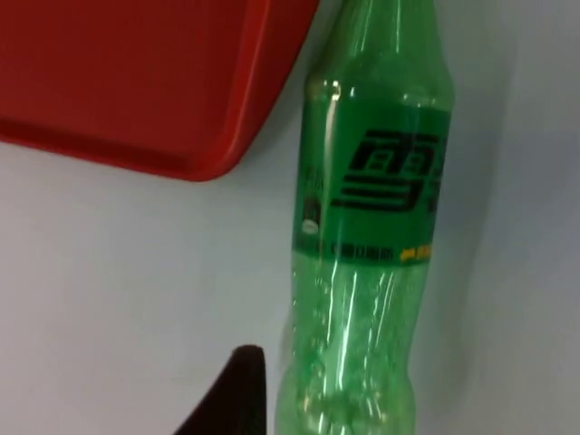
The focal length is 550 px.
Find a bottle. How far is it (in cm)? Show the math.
Pixel: (379, 101)
Endpoints: (296, 212), (434, 224)
Apparent size = √((434 - 296)² + (224 - 212)²) = 139 px
True size ≈ 5.5 cm
Distance = focal length × true size / apparent size = 550 × 5.5 / 139 = 21.8 cm
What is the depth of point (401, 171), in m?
0.206
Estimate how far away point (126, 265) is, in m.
0.279
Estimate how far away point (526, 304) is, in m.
0.267
